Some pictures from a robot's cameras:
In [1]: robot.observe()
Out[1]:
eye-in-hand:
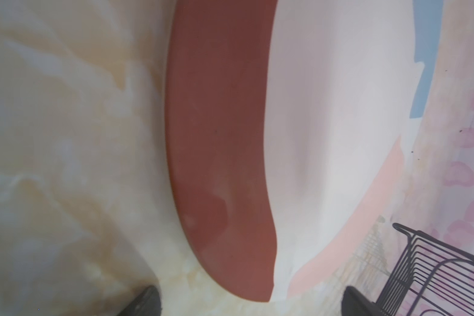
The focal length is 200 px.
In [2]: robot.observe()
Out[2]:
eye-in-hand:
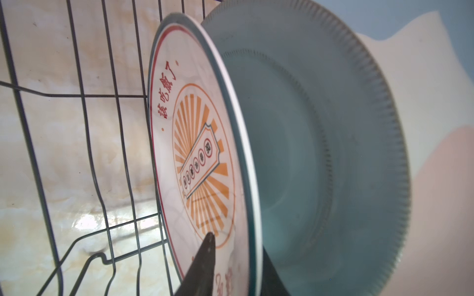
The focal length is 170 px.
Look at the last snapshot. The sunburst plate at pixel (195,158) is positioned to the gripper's left.
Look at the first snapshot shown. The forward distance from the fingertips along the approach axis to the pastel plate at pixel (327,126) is 6.5 cm.
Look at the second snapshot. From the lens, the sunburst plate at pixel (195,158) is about 12.9 cm away.
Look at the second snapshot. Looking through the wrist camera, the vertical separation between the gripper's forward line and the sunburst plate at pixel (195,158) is 2.3 cm up.
